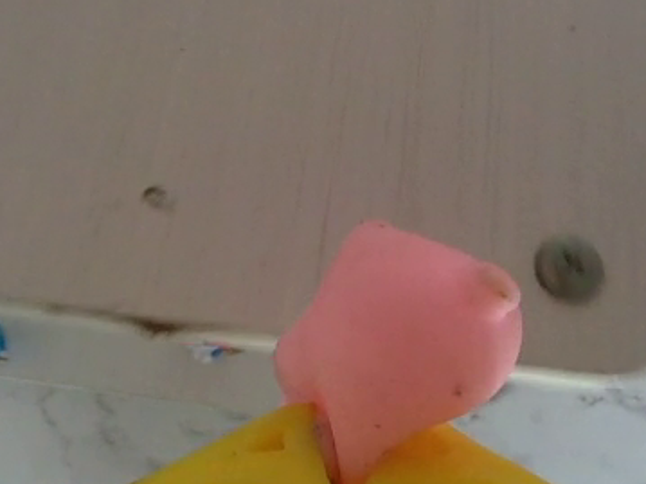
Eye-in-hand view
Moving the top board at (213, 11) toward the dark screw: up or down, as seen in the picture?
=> down
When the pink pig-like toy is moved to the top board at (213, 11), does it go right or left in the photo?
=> left
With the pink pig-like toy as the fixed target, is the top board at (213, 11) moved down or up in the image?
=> down
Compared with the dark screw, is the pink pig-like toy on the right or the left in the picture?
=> left
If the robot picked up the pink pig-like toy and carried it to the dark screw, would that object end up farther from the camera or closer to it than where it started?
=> farther
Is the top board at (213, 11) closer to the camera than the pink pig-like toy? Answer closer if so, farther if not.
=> farther
